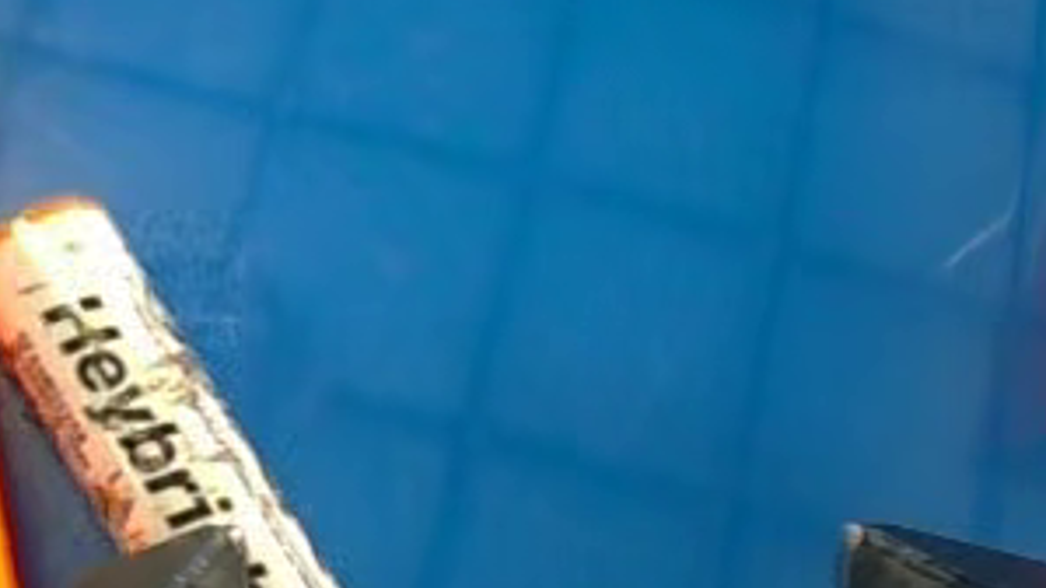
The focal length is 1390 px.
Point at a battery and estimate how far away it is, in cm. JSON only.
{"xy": [78, 323], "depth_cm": 11.6}
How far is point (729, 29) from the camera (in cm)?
14.6
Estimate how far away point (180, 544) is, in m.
0.101
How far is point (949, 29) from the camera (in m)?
0.149
